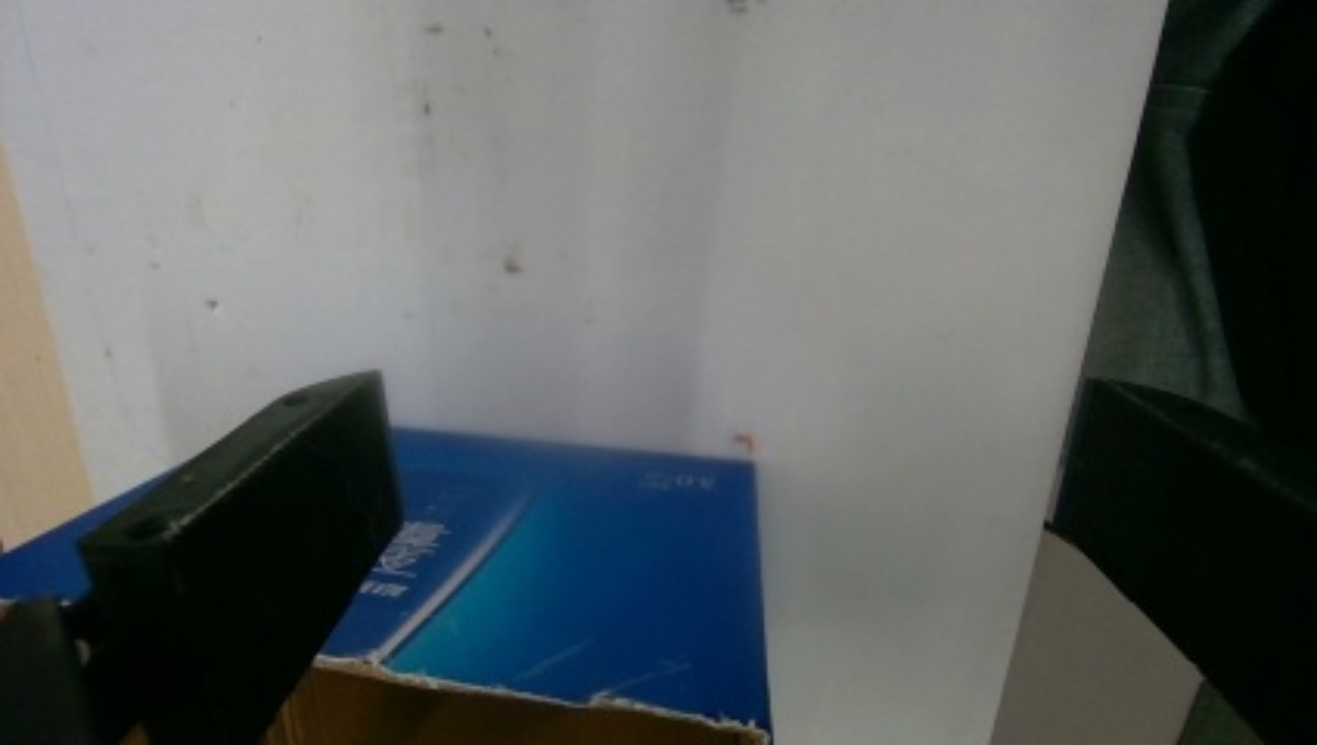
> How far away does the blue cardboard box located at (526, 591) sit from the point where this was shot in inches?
It's about 8.4 inches away.
